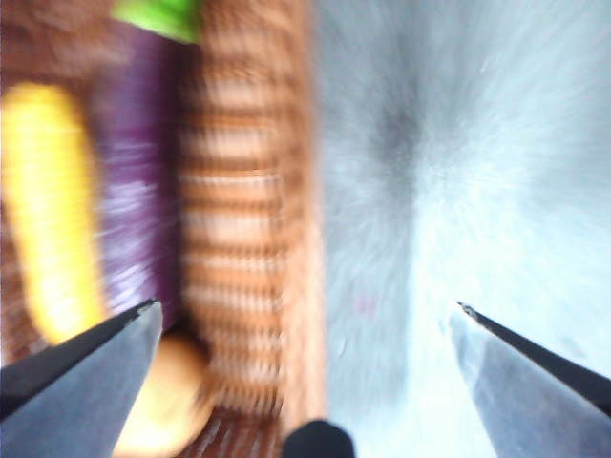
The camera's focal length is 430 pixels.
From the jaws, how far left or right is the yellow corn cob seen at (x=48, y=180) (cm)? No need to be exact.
Something like 12cm to the left.

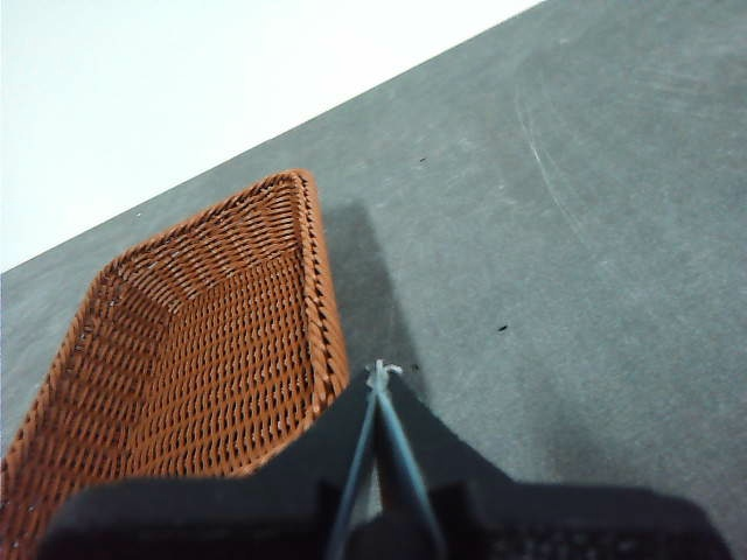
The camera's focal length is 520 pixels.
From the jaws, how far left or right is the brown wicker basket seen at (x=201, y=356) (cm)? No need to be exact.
Something like 13cm to the left.

